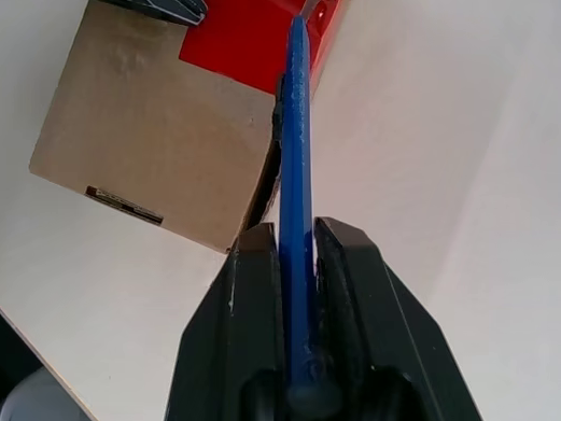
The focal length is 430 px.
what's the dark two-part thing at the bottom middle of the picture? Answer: the gripper's fingers
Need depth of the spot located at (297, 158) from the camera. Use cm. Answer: 9.9 centimetres
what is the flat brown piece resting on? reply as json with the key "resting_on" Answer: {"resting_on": "white table"}
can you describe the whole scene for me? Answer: a gripper is reaching over a pale tabletop, with a long, thin blue object held upright in the view between its dark fingers. a flat brown piece lies on the table to the left, and there's something bright red at the top. the table's edge cuts across the bottom left corner, with a dark area beyond it.
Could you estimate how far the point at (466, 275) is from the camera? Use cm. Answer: 21.1 centimetres
